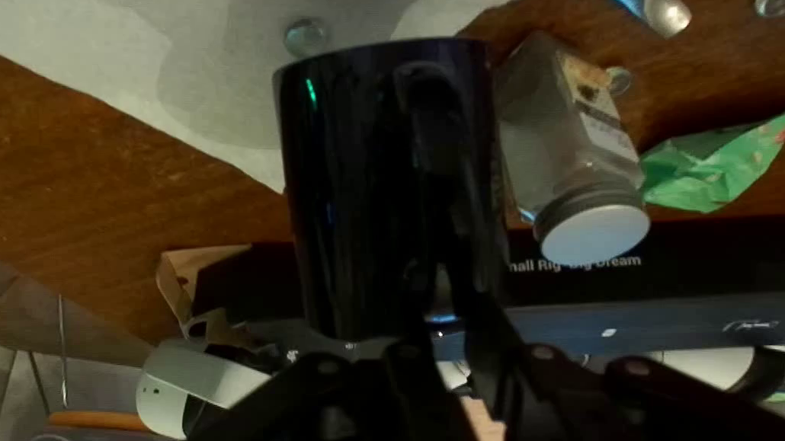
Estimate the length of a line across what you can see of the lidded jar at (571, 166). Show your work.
True span ≈ 11.0 cm
Edges: (527, 38), (605, 261)
Apparent span = sqrt((605 - 527)^2 + (261 - 38)^2) = 236 px
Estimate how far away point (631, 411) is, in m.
0.114
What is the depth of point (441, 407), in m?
0.099
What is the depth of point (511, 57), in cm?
27.0
